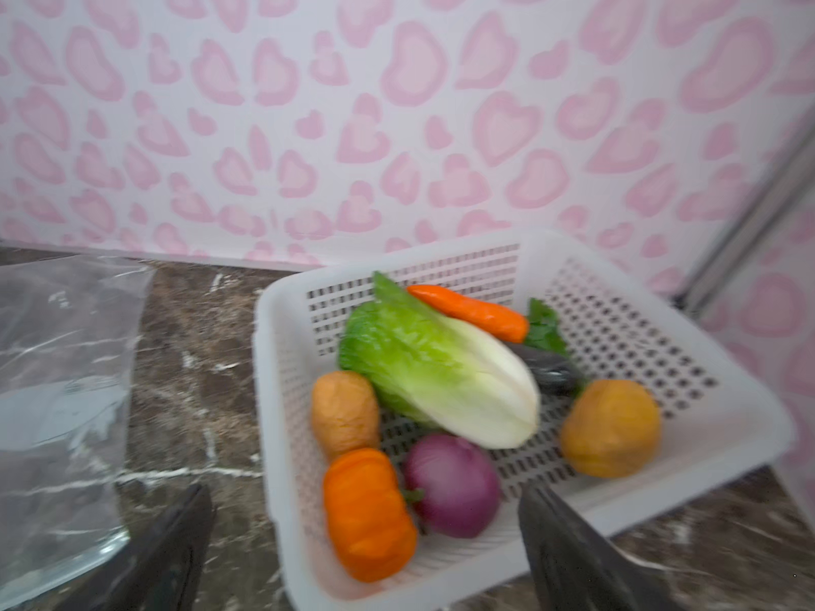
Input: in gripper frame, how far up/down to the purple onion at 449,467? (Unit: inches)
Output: For the arm to point straight at the purple onion at 449,467, its up/down shift in the tool frame is 4.8 in down.
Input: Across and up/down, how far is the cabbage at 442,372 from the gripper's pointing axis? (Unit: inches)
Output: To center the cabbage at 442,372 on the tool axis, the gripper moves 2.6 in right and 3.2 in down.
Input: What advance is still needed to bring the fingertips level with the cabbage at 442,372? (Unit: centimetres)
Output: In the gripper's forward direction, the gap from the tips to the cabbage at 442,372 measures 16.1 cm.
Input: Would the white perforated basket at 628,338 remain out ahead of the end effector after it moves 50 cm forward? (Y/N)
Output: N
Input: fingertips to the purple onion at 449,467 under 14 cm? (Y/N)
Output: N
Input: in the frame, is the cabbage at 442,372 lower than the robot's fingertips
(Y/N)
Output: N.
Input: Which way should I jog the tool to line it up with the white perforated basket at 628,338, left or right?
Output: To grasp the white perforated basket at 628,338, the jaws have to slide right.
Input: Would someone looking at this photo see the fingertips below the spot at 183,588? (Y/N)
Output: N.
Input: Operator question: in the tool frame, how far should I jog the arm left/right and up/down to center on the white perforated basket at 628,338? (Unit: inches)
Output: Aligning the claw with the white perforated basket at 628,338 in the gripper's frame takes 10.2 in right and 3.4 in down.
